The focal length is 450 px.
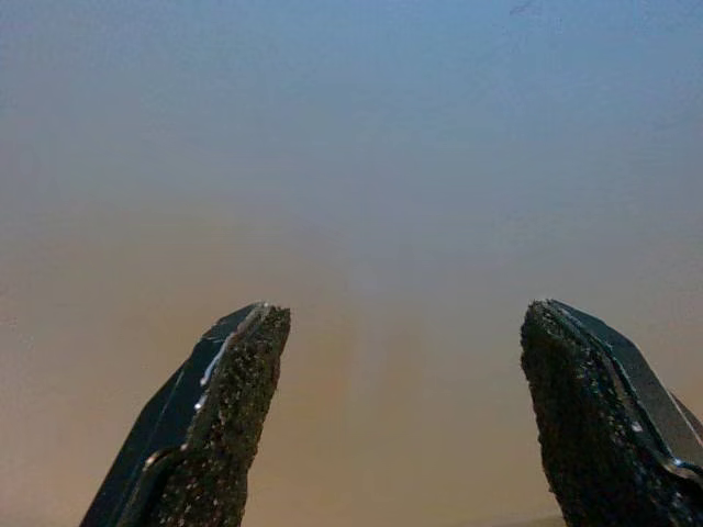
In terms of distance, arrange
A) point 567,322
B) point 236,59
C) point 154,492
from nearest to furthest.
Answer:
1. point 154,492
2. point 567,322
3. point 236,59

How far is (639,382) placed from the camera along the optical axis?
72 mm

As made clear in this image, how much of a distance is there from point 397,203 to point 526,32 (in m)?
0.088

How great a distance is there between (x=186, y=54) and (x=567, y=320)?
16.7 centimetres

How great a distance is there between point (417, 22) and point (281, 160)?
80 millimetres

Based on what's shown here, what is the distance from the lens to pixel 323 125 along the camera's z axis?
197 millimetres

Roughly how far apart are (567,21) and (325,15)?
9.7cm

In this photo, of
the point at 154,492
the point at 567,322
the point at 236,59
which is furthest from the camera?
the point at 236,59

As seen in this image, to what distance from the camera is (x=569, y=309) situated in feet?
0.319

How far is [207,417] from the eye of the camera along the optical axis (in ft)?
0.234

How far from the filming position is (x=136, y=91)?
0.183 m

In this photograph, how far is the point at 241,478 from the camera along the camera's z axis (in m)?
0.086

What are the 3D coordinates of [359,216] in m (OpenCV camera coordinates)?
(0.002, -0.021, 0.215)

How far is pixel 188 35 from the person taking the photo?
0.172m

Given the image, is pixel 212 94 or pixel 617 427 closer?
pixel 617 427

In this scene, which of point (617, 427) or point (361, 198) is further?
point (361, 198)

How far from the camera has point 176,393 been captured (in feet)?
0.236

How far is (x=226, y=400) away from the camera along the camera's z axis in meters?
0.078

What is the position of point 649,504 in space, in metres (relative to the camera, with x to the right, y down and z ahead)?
(0.040, 0.033, 0.061)

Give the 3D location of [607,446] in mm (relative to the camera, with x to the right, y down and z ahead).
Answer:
(39, 29, 70)

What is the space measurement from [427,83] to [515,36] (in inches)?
1.53

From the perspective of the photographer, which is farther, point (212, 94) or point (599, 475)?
point (212, 94)
